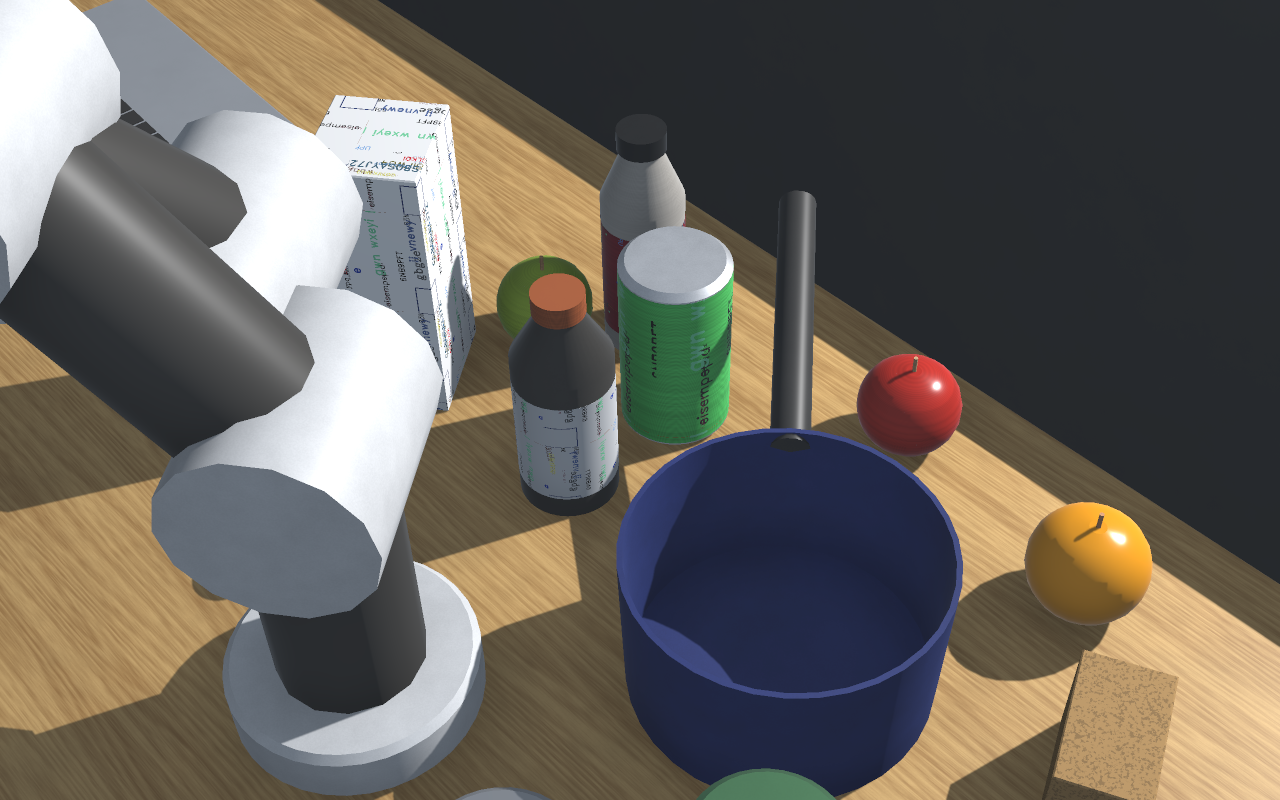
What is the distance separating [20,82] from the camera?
600 millimetres

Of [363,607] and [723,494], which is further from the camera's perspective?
[723,494]

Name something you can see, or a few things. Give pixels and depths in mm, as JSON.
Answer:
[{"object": "pot", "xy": [786, 582], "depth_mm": 896}]

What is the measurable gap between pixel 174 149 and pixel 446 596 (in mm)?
278

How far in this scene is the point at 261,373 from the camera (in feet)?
2.193

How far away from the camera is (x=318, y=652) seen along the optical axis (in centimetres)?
76.8

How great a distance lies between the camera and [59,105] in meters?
0.616

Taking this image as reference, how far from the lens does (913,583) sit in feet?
2.841

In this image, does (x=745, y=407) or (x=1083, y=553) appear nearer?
(x=1083, y=553)

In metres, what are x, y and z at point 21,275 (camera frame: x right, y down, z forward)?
(-0.236, -0.048, 0.617)

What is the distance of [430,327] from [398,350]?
0.228 metres

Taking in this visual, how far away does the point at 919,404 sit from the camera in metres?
0.927

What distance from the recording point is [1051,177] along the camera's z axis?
1153mm

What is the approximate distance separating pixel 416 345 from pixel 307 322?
2.02 inches

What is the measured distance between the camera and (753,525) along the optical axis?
90.1cm

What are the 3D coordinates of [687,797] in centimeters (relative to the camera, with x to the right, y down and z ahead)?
(2.4, 19.9, 80.7)

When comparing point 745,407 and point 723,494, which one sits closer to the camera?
point 723,494

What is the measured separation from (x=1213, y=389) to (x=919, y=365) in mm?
314
